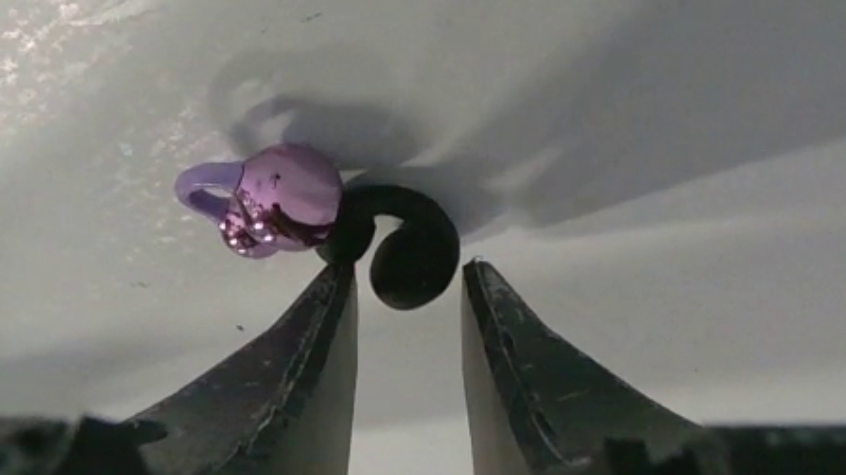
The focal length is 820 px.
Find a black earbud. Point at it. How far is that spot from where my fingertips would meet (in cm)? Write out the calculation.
Where the fingertips would meet: pixel (408, 271), depth ~ 14.9 cm
Black earbud: pixel (413, 260), depth ~ 14.7 cm
Ahead = object depth - fingertip depth = 14.7 - 14.9 = -0.2 cm
Right of the fingertips ~ 0.1 cm
Down from the fingertips ~ -0.2 cm
Distance = sqrt(ahead**2 + right**2 + down**2) = sqrt((-0.2)**2 + 0.1**2 + (-0.2)**2) = 0.3 cm
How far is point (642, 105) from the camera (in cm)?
12.1
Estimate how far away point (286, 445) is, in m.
0.065
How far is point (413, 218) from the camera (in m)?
0.144
